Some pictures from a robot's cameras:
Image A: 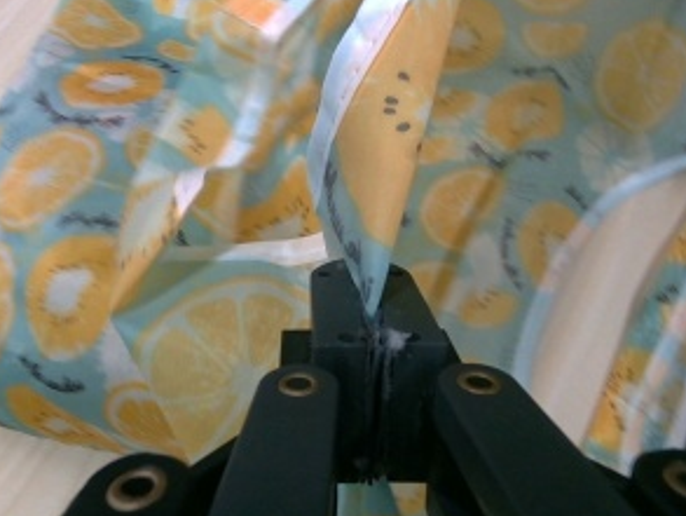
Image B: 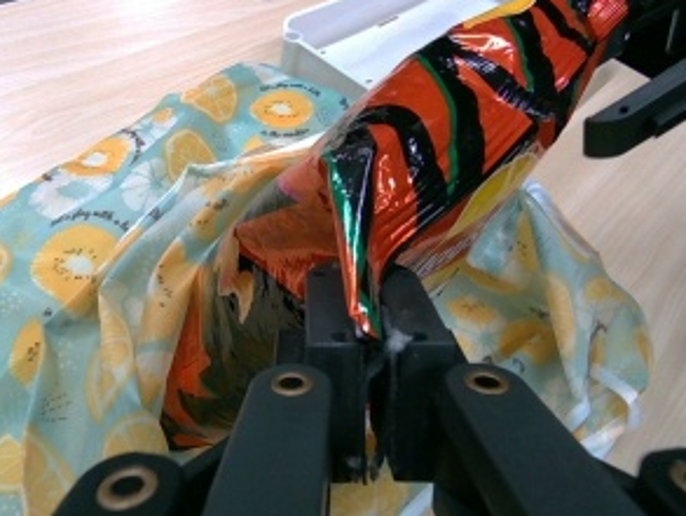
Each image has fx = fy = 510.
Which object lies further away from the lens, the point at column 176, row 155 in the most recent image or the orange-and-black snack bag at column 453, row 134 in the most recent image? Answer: The point at column 176, row 155 in the most recent image.
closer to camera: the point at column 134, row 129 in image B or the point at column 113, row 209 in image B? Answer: The point at column 113, row 209 in image B.
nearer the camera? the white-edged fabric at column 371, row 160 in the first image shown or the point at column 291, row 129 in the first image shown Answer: The white-edged fabric at column 371, row 160 in the first image shown.
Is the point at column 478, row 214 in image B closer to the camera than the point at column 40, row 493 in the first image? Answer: Yes.
